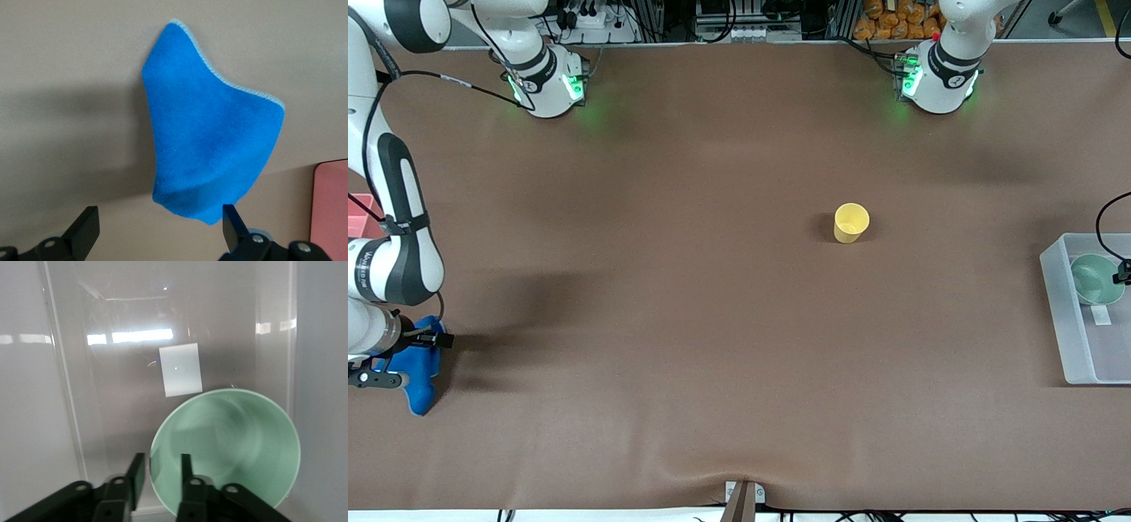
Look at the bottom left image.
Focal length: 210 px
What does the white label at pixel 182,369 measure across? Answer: Something like 3.5 centimeters.
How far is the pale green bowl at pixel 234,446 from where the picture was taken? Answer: 21.4 centimeters, roughly.
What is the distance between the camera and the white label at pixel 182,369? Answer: Around 19.6 centimeters.
